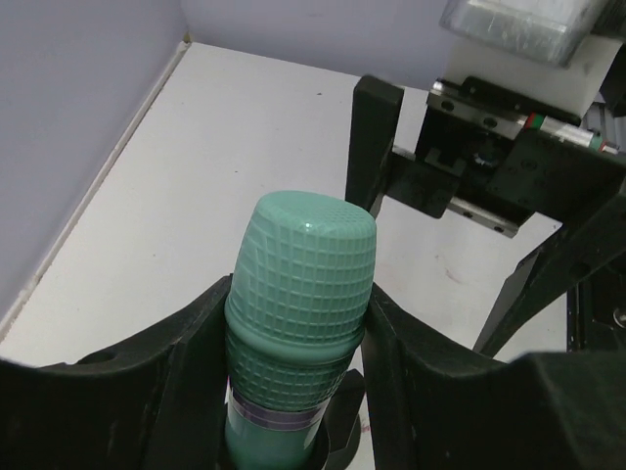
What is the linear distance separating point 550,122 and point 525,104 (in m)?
0.012

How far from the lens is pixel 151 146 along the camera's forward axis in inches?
24.64

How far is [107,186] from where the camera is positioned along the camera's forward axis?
0.590 meters

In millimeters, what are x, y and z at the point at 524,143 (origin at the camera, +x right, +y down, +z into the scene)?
(89, -41, 161)

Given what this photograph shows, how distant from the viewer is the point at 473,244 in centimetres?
55.5

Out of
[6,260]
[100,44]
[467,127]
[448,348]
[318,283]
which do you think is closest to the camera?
[448,348]

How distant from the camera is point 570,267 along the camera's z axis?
0.172 m

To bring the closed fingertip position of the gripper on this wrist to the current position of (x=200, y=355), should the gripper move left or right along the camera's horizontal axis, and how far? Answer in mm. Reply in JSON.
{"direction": "left", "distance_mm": 22}

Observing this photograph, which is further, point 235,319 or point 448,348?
point 235,319

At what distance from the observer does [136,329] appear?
495 millimetres

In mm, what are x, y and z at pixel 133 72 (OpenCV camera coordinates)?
(-306, -280, 638)

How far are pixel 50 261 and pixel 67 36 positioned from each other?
1.002ft

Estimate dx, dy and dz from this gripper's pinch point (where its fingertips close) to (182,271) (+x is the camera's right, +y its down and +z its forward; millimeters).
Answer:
(-178, 26, 382)

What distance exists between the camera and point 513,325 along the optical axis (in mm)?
191

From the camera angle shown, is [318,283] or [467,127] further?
[467,127]

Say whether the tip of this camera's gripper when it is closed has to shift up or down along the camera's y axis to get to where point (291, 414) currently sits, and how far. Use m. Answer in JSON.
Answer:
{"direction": "down", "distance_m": 0.039}

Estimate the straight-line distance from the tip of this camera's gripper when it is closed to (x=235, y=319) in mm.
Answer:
39

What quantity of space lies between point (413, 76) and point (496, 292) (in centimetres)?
43.0

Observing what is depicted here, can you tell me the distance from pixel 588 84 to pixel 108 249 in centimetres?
57.1

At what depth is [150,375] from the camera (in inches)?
2.54

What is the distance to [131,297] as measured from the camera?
514 mm

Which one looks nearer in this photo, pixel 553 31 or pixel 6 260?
pixel 553 31

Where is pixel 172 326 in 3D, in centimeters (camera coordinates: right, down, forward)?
(-3.6, 2.2, 9.6)

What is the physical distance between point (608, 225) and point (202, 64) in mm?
723

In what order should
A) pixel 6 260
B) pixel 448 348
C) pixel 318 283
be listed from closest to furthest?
pixel 448 348
pixel 318 283
pixel 6 260

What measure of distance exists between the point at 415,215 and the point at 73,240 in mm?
501

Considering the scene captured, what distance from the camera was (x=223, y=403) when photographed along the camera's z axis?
0.116 metres
